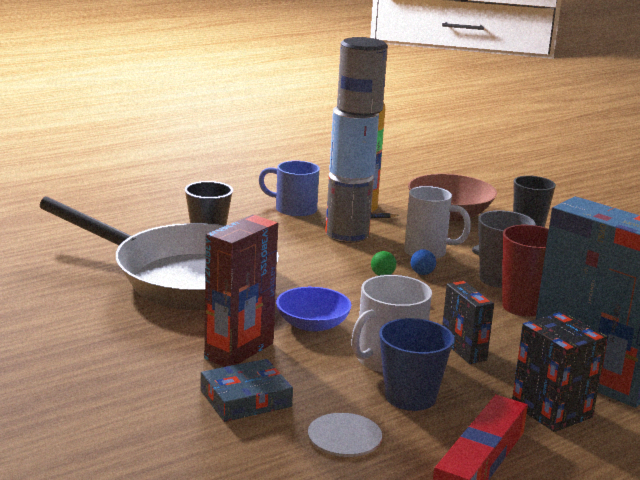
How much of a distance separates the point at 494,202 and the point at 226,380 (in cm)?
85.4

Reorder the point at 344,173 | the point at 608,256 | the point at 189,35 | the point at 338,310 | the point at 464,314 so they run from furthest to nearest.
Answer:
the point at 189,35 → the point at 344,173 → the point at 338,310 → the point at 464,314 → the point at 608,256

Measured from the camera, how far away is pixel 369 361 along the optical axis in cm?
141.4

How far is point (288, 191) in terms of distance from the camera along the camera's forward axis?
188.2 cm

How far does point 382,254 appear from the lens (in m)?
1.666

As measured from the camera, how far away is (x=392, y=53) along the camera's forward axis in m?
3.072

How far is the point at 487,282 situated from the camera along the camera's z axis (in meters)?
1.674

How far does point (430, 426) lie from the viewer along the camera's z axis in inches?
51.08

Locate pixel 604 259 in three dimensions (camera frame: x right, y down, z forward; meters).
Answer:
(0.349, 0.024, 1.333)

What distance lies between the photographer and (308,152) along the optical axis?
2.222 metres

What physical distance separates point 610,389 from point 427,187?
0.521 meters

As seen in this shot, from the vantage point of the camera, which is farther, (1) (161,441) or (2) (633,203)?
(2) (633,203)

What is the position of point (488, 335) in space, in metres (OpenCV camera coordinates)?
(0.223, 0.126, 1.436)

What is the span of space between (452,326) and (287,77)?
1.427 meters

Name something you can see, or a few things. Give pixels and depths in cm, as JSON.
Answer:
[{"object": "box", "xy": [246, 389], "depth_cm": 129.9}]

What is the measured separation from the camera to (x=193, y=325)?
4.929 feet

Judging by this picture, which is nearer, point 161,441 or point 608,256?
point 161,441

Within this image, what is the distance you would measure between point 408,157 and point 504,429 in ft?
3.515
